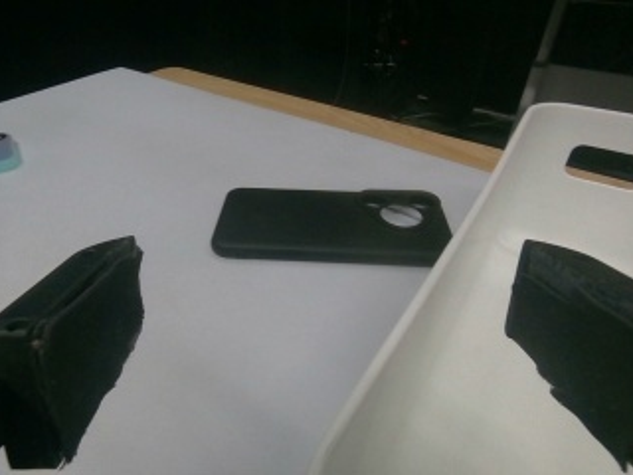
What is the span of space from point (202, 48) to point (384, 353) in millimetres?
1583

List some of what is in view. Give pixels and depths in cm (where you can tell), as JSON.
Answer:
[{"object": "tray", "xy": [495, 327]}, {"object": "black phone", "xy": [327, 226], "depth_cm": 30.1}]

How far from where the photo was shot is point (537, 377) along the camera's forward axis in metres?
0.221

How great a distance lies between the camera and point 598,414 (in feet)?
0.244

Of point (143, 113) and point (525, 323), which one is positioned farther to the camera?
point (143, 113)

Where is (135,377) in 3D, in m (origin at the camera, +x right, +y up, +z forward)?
(-0.092, -0.071, 0.211)

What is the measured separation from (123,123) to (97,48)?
3.034 feet

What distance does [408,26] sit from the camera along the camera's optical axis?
1.909m

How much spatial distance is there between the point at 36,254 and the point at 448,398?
0.273m

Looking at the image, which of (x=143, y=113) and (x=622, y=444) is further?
(x=143, y=113)

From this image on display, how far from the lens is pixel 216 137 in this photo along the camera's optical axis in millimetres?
432

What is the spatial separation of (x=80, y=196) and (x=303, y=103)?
321mm

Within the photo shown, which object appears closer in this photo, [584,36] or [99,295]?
[99,295]

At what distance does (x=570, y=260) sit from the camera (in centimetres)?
8.3

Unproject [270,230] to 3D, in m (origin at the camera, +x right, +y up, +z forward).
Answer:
(-0.033, 0.005, 0.295)

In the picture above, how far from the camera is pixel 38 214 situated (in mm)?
317

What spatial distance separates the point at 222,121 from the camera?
463 mm

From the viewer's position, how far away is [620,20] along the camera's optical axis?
153.9cm
